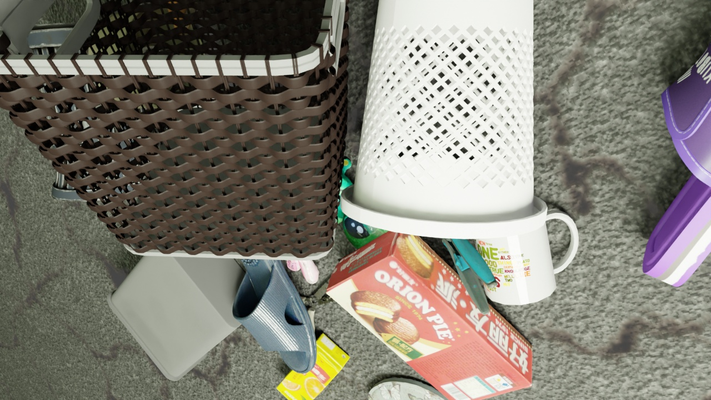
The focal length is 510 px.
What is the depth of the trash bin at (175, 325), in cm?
84.7
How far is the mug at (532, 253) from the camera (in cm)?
54.3
